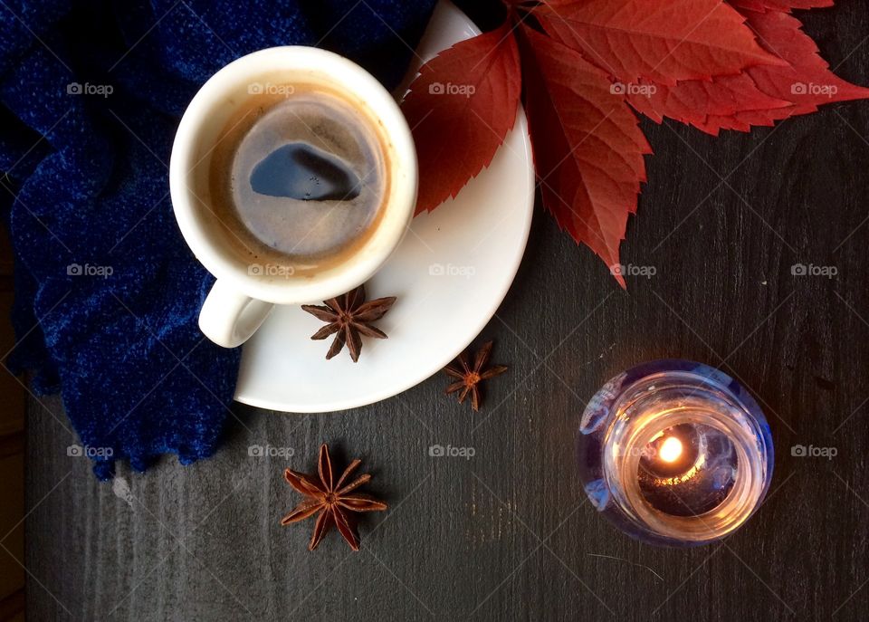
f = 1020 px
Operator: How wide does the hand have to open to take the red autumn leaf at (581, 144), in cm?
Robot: ~3.8 centimetres
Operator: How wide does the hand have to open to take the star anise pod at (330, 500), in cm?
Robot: ~3.9 centimetres
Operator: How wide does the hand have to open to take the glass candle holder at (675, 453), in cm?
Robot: ~7.1 centimetres
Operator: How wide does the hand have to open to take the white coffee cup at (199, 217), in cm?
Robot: ~7.6 centimetres
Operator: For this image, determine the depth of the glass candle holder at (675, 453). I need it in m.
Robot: ~0.374 metres
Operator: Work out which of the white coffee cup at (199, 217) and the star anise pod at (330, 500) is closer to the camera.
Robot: the white coffee cup
